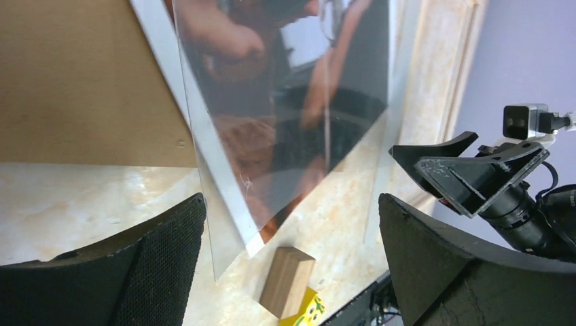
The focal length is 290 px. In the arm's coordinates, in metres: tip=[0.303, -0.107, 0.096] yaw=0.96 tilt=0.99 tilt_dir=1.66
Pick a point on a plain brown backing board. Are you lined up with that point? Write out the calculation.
Plain brown backing board: at (90, 112)
Going straight down, the gripper lands at: (205, 169)
Offset right in the image ≈ -0.060 m
Offset up in the image ≈ 0.044 m
Image right, in the arm's axes = (cos(yaw), sin(yaw)) = (cos(0.96), sin(0.96)) = (0.574, 0.819)
Image up, in the arm's axes = (-sin(yaw), cos(yaw)) = (-0.819, 0.574)
Move = offset right × image right + offset up × image up = -0.060 × (0.574, 0.819) + 0.044 × (-0.819, 0.574) = (-0.070, -0.024) m
New position = tip + move = (0.303, -0.107) + (-0.070, -0.024) = (0.233, -0.131) m
Distance to move = √((-0.070)² + (-0.024)²) = 0.074 m
Lined up (within 0.02 m)? 0.074 ≥ 0.02, so no
